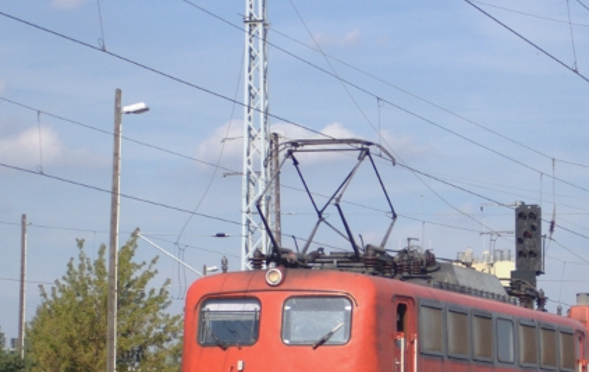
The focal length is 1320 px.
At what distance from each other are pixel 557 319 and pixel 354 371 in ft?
22.1

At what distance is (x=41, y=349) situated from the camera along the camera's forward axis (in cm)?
5203

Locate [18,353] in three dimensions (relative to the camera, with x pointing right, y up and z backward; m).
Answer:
(-9.16, -5.59, -44.71)

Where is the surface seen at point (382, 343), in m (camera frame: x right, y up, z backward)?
(1.09, -1.96, -16.39)

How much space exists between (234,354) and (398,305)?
7.20ft

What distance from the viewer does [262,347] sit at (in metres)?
16.6

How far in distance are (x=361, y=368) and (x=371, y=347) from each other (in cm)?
29

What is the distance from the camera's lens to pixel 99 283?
48224mm

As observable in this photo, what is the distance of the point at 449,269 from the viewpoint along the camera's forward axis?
751 inches

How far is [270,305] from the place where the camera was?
1676cm

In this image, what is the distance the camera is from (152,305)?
47.6m

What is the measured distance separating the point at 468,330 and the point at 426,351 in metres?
1.44

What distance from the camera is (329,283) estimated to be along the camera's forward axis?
54.2 feet

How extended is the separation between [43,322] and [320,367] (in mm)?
46012

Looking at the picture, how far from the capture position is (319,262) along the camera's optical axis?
1781 centimetres

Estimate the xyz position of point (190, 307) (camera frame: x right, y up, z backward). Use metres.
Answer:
(-1.36, -1.59, -17.41)

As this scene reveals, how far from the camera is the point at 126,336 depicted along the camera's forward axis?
4674cm

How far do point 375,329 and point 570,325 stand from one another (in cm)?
708
